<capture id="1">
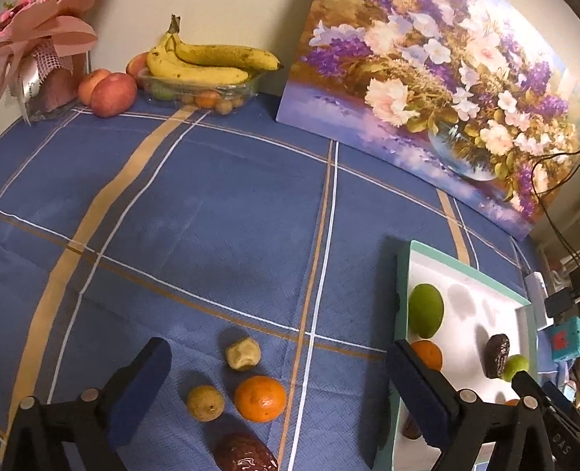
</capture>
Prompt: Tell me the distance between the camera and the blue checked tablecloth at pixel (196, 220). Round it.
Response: Somewhere near 24cm.

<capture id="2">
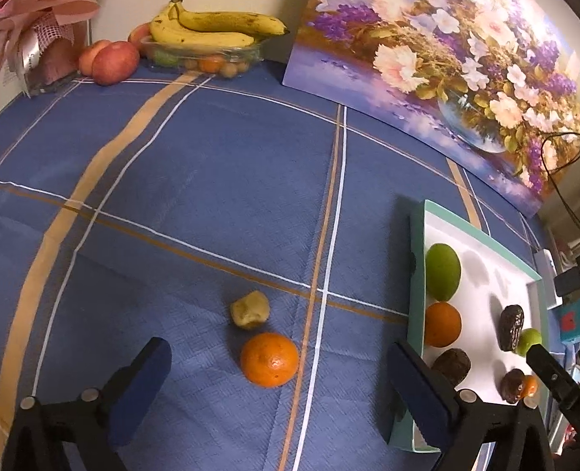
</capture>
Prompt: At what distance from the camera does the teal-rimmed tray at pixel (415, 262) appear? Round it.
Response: It's about 22cm away.

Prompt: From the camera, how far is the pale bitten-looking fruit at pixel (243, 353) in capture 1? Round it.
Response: It's 16cm away.

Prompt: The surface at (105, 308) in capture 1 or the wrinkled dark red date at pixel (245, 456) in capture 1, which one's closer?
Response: I'd say the wrinkled dark red date at pixel (245, 456) in capture 1.

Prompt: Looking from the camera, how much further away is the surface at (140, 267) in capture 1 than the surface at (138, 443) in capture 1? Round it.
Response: I'd say 8cm.

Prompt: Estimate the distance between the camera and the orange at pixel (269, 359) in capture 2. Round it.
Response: Approximately 13cm.

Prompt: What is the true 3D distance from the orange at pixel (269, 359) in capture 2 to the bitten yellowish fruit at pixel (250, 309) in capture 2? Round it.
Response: It's about 3cm.

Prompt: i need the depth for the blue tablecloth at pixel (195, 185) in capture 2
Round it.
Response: The camera is 21cm from the blue tablecloth at pixel (195, 185) in capture 2.

